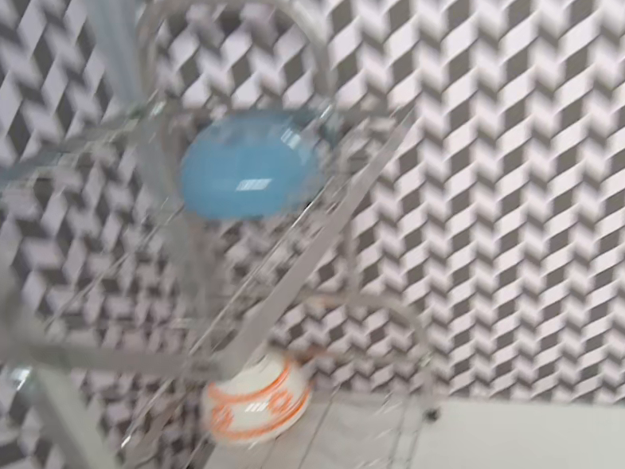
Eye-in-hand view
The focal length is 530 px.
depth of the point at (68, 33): 19.3 inches
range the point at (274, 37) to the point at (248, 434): 14.8 inches
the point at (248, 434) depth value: 22.6 inches
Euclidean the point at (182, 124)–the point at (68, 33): 4.7 inches
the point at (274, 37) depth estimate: 20.0 inches
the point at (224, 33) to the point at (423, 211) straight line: 9.8 inches
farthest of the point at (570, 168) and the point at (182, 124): the point at (182, 124)
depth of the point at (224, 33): 20.4 inches
